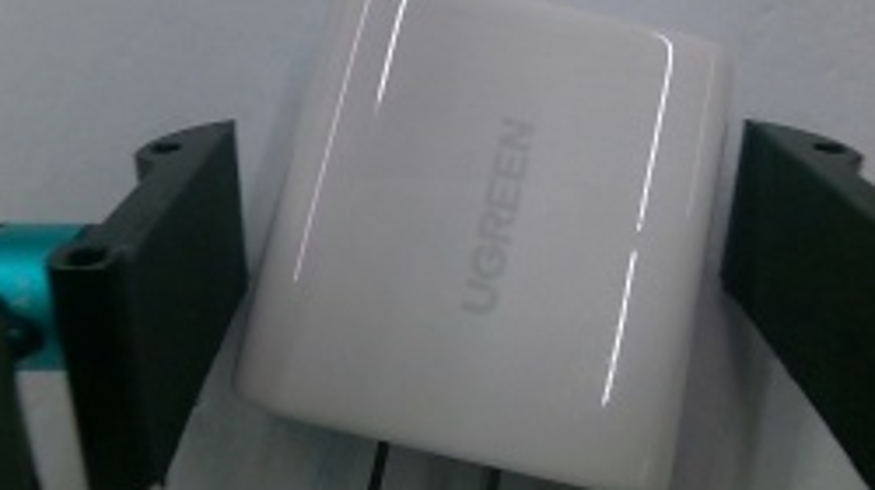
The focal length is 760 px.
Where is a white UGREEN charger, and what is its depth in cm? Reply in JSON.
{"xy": [467, 330], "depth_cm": 7.6}
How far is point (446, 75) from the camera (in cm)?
8.0
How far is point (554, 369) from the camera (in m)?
0.075
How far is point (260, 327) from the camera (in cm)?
7.6
